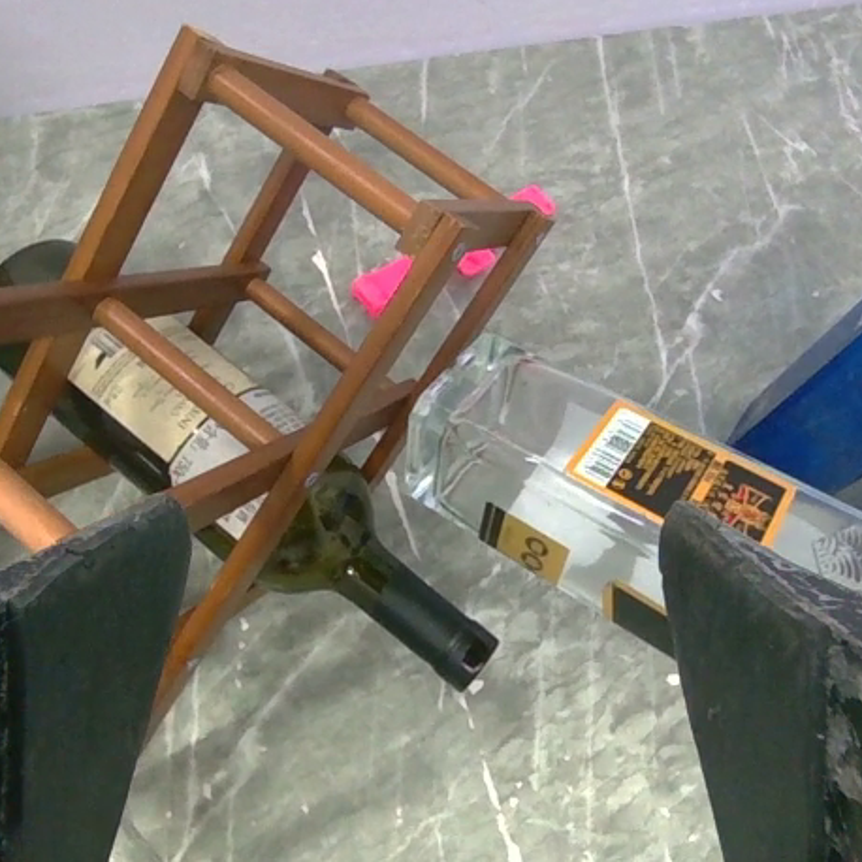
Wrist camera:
With the gripper as reference, the dark wine bottle near (162, 416) sits to the left.
The approach-axis offset between the TCP and the dark wine bottle near (162, 416) is 0.143 m.
